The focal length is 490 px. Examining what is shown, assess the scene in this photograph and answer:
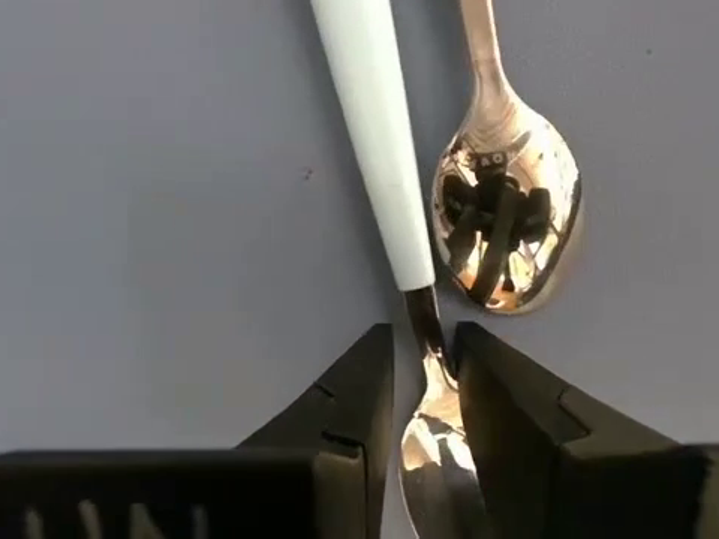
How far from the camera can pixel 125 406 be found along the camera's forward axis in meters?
0.120

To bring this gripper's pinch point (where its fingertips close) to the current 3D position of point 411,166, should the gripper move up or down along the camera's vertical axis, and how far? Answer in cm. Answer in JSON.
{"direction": "up", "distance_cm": 3.7}

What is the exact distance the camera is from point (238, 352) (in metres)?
0.112

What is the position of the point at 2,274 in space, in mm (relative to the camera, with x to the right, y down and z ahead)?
(-83, 1, 117)

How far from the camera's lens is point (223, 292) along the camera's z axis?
0.110 meters

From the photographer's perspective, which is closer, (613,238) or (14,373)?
(613,238)

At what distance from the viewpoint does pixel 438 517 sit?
0.103 metres

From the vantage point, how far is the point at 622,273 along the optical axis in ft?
0.312

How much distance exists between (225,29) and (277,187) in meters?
0.032

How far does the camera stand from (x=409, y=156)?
0.289ft

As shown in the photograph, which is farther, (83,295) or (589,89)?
(83,295)

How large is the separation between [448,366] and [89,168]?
0.088m

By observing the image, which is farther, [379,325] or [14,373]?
[14,373]

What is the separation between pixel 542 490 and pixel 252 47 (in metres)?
0.093

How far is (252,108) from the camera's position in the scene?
100 mm

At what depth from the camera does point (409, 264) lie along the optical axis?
92 mm

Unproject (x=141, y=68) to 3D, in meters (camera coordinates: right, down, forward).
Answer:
(-0.044, -0.041, 0.102)

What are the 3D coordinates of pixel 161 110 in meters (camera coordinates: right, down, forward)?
(-0.041, -0.033, 0.103)

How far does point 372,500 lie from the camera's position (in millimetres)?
69

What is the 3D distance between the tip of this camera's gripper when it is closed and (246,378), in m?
0.044

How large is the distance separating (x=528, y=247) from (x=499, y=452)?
1.47 inches

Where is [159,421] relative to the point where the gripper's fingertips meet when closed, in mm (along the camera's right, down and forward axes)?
(-66, 18, 11)

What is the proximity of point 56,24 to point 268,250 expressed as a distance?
6.3cm

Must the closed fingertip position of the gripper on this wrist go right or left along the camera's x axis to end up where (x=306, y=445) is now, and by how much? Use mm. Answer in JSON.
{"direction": "left", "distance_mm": 24}
